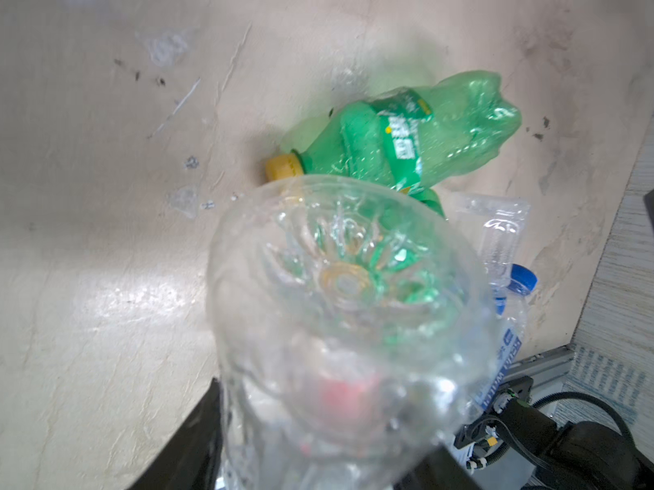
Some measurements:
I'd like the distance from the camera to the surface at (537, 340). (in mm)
497 mm
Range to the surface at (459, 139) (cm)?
16.5 cm
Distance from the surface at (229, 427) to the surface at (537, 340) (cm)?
57.3 cm
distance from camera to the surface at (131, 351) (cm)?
14.8 cm
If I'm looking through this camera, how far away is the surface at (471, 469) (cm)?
46.9 cm
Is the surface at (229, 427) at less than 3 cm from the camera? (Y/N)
N
